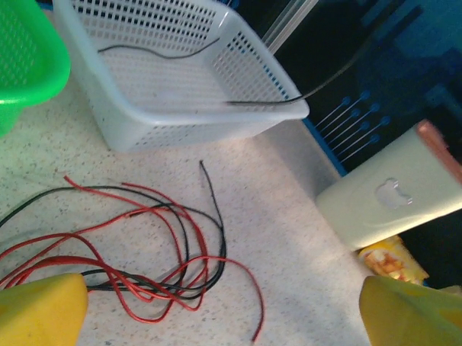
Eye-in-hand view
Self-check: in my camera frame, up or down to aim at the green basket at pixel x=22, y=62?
Up
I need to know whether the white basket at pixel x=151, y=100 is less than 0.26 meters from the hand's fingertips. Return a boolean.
False
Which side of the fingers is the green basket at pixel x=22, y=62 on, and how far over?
0.190 meters left
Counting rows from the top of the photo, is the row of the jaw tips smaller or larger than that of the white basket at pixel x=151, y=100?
Larger
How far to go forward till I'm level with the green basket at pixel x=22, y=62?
About 0.227 meters
